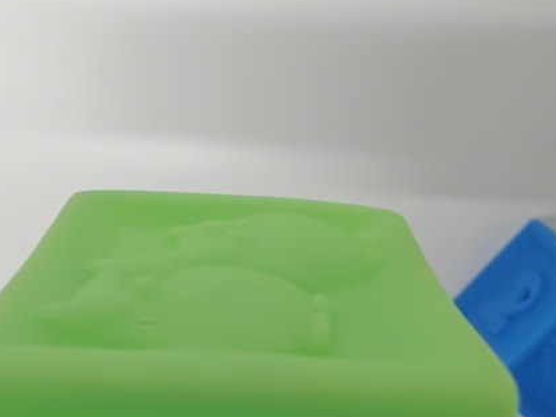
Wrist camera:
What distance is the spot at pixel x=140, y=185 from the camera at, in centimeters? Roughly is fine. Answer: 26 centimeters
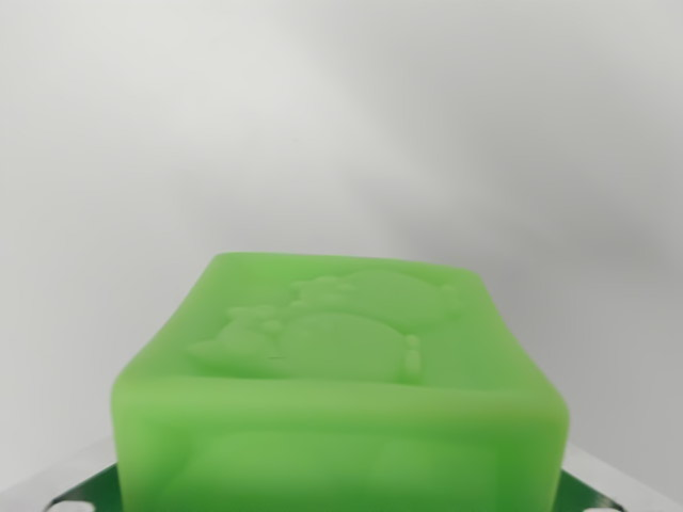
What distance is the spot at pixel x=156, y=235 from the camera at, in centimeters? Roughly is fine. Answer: 23 centimeters
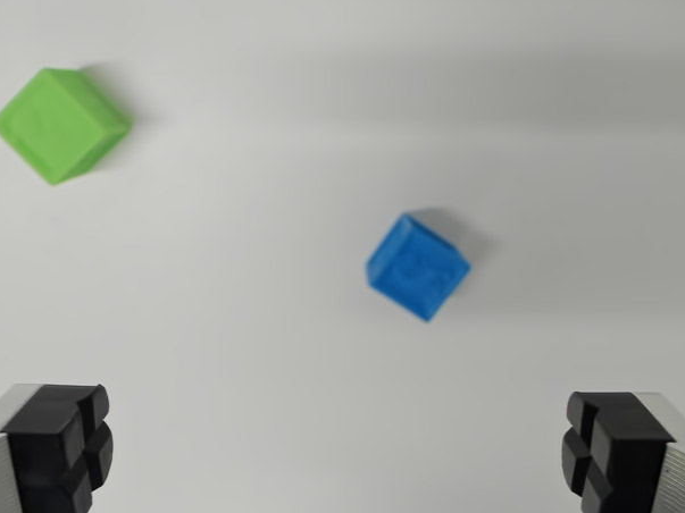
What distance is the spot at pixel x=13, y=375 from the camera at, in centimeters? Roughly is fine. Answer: 48 centimeters
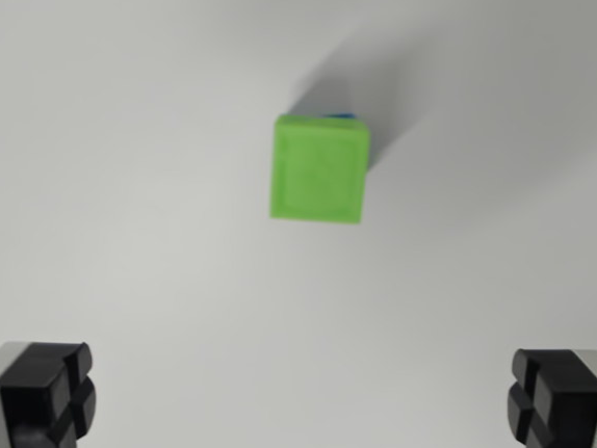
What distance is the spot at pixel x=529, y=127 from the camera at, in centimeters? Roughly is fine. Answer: 39 centimeters
